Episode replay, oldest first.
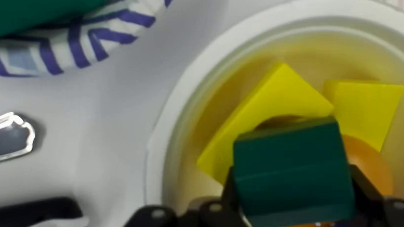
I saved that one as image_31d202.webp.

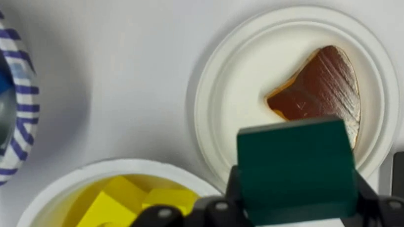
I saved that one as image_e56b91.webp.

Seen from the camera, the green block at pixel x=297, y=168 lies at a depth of 14 cm.
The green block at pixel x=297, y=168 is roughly 4 cm across.
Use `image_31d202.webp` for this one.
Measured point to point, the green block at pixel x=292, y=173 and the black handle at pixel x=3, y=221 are 15 cm apart.
